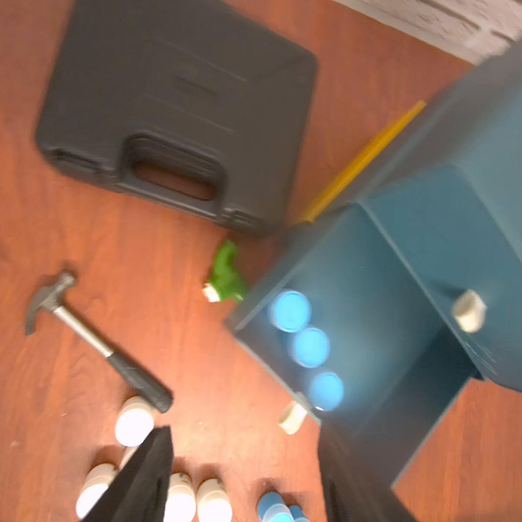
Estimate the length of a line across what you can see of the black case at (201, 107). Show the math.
Actual span ~ 22.8 cm
Opposite edges: (56, 61), (300, 139)
Apparent span = sqrt((300 - 56)**2 + (139 - 61)**2) = 256 px
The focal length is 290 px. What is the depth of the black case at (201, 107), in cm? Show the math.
Depth = focal length * actual span / apparent span = 290 * 22.8 / 256 = 25.8 cm
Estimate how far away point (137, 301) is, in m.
0.319
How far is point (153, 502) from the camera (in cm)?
7.5
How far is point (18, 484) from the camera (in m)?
0.286
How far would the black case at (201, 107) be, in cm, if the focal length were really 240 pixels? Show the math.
Depth = focal length * actual span / apparent span = 240 * 22.8 / 256 = 21.4 cm
